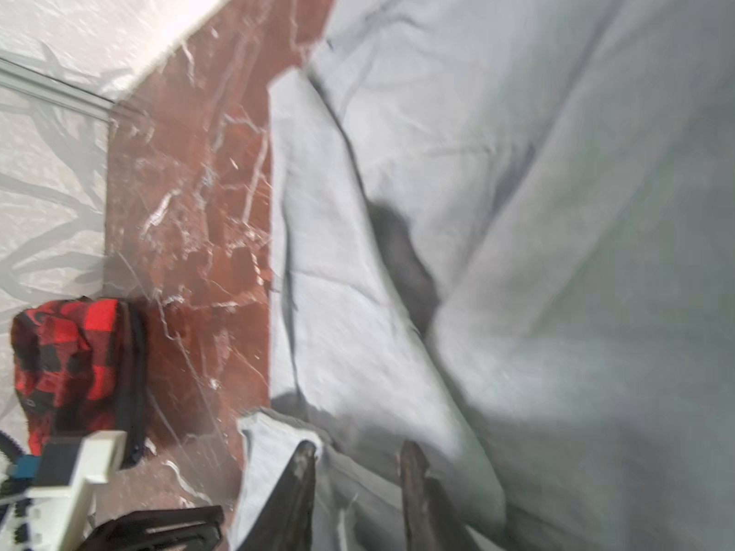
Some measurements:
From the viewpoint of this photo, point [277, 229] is 210 mm away.
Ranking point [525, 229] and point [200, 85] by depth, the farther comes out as point [200, 85].
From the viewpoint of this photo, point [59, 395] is 335 mm away.
